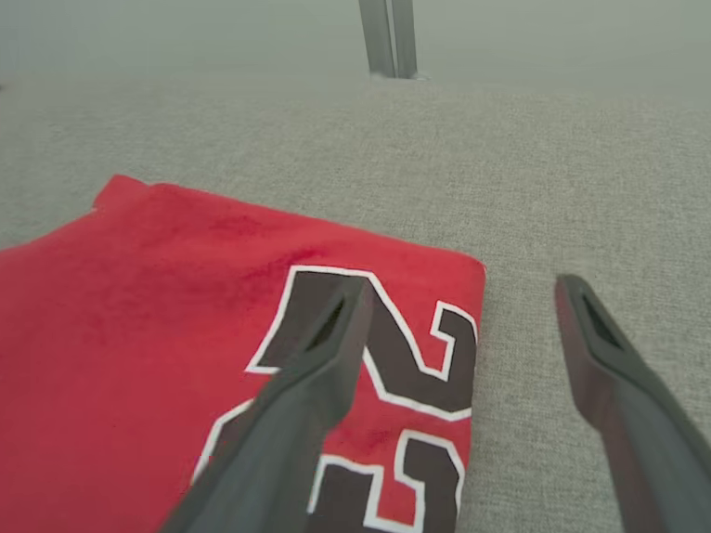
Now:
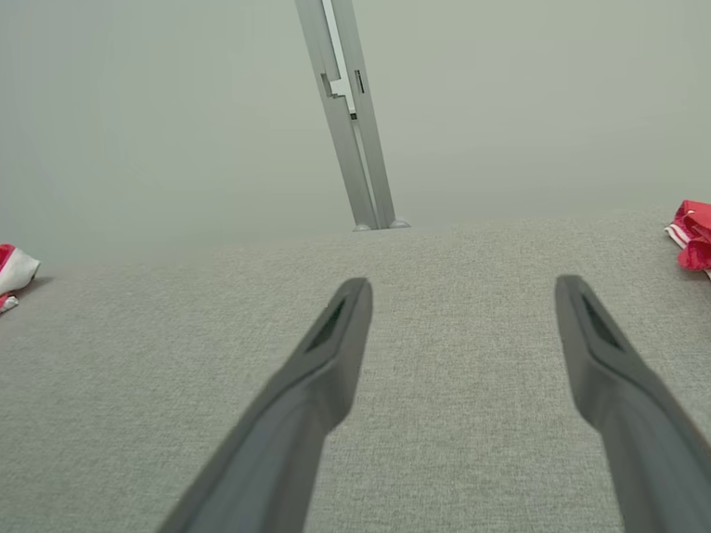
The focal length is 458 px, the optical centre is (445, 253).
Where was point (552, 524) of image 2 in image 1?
[576, 520]
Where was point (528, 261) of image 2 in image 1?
[581, 146]
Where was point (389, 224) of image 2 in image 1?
[409, 74]
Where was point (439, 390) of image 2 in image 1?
hidden
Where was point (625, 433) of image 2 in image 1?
on the gripper
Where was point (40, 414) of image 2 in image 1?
out of view
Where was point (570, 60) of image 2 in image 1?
out of view
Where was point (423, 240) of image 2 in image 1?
[448, 98]
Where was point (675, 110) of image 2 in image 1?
out of view
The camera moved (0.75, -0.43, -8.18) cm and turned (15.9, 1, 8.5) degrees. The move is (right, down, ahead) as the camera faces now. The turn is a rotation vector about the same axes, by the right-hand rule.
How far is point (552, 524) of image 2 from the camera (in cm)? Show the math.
Same point in image 1: (576, 520)
Lens distortion: small
Corrected for the turn = (576, 520) rotated by (-15.9, -1, -8.5) degrees = (655, 696)
Disparity in y = 696 − 524 = 172 px
Pixels from centre = 696 − 253 = 443 px
Depth = (focal length × move down − pixels from centre × move ahead) / disparity = (458 × (-0.43) − 443 × (-8.18)) / 172 = (-196.94 − (-3623.74)) / 172 = 3426.8 / 172 = 19.9 cm
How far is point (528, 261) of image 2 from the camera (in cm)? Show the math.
Same point in image 1: (581, 146)
Lens distortion: small
Corrected for the turn = (581, 146) rotated by (-15.9, -1, -8.5) degrees = (561, 257)
Disparity in x = 561 − 528 = 33 px
Pixels from centre = 561 − 445 = 116 px
Depth = (focal length × move right − pixels from centre × move ahead) / disparity = (458 × 0.75 − 116 × (-8.18)) / 33 = (343.5 − (-948.88)) / 33 = 1292.38 / 33 = 39.2 cm
